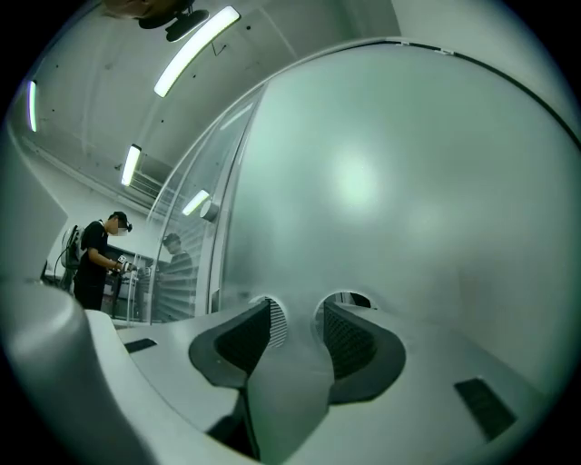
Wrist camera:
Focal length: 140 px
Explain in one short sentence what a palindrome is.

A palindrome is a word or phrase that reads the same forwards and backwards.

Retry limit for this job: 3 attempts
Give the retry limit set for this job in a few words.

3 attempts

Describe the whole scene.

A wide fisheye view shows two dark, ridged gripper fingers in front of a large, pale, smooth panel. On the left, someone in dark clothes and a cap stands near clear panels that show a reflection. Long bright lights hang from the ceiling above.

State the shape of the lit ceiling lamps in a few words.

Long, narrow bars

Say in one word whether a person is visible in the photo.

Yes

Next: depth of the surface at x=265, y=232 minus depth of the point at x=352, y=298. (in cm) A rough figure will do.

4 cm more distance.

